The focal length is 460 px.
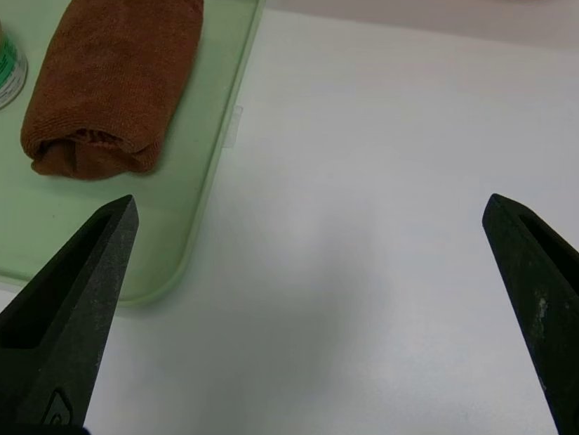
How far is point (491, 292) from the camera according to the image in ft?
0.809

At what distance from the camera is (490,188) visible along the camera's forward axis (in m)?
0.270

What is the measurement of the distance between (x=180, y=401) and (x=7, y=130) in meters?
0.200

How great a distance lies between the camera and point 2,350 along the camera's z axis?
66 millimetres

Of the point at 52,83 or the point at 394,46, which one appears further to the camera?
the point at 394,46

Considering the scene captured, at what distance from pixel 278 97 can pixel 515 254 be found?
21.5 centimetres

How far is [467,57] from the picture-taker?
306 mm

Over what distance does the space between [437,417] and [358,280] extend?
0.253 ft

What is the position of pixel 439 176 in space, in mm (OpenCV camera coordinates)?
(88, -24, 273)

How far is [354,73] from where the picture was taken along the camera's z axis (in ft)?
0.986

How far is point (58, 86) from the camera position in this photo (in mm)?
219

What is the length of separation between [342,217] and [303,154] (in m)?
0.046

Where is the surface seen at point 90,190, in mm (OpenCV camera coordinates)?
(-118, -16, 265)

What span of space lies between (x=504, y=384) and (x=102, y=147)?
23.7 centimetres

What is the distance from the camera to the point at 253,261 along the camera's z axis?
252 millimetres

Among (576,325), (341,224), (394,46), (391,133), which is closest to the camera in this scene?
(576,325)

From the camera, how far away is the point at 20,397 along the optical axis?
2.32 inches

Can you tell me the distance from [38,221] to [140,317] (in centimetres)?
8.5

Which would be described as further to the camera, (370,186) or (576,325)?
(370,186)

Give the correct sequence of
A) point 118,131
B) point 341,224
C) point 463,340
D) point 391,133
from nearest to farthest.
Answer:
point 118,131 < point 463,340 < point 341,224 < point 391,133

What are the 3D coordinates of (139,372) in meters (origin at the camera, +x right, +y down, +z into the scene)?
(-0.077, 0.080, 0.228)

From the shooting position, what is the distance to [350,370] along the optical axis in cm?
23.0
